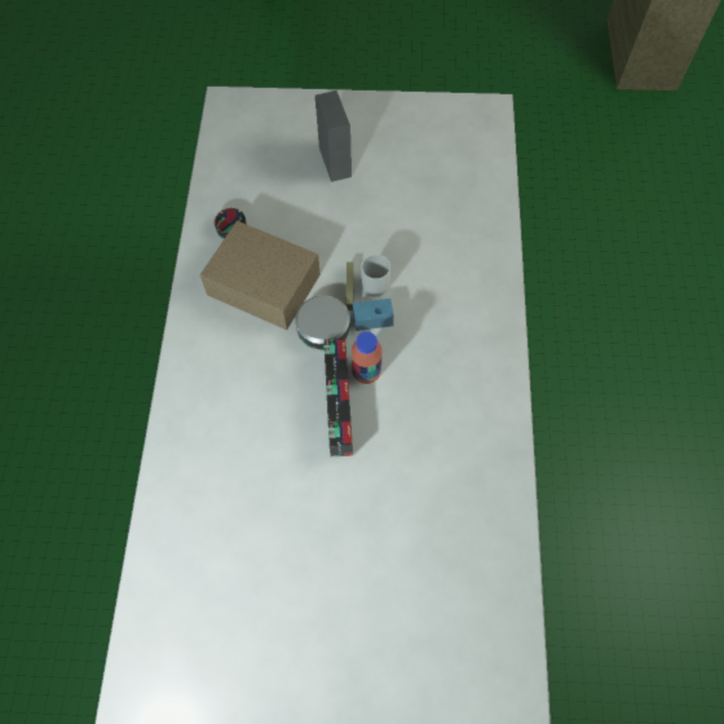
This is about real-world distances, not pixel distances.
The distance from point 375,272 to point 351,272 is 4.2 centimetres.
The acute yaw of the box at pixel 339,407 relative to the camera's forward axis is 3 degrees.
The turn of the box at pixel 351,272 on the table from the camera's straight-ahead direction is 1 degree.
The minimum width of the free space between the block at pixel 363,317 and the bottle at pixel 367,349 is 4.8 centimetres.
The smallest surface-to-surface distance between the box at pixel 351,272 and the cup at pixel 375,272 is 1.4 centimetres.
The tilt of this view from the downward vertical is 26 degrees.
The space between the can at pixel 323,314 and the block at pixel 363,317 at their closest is 0.8 centimetres.
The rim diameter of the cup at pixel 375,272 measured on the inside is 4.3 centimetres.
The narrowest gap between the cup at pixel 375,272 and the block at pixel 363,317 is 2.3 centimetres.
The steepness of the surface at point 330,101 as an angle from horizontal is 0 degrees.
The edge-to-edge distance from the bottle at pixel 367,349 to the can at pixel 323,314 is 3.6 centimetres.
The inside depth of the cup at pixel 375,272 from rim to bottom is 5.4 centimetres.
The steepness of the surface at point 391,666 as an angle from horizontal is 0 degrees.
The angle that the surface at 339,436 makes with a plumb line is 90 degrees.
